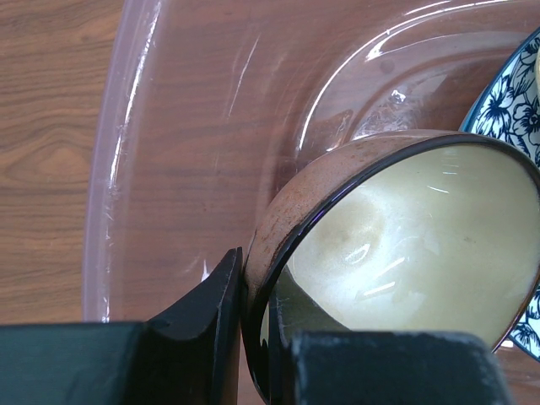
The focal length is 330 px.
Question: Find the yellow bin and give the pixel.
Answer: Not in frame

Question: Depth to the tan bowl at pixel [405, 245], please. Measure in mm.
Answer: 153mm

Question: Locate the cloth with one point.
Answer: Not in view

Question: Based on this photo, what's the distance between the spot at [181, 118] and the spot at [504, 245]? Measure in mm.
Answer: 223mm

Question: Estimate the distance between the camera and the spot at [176, 72]. Measure in mm.
Answer: 252mm

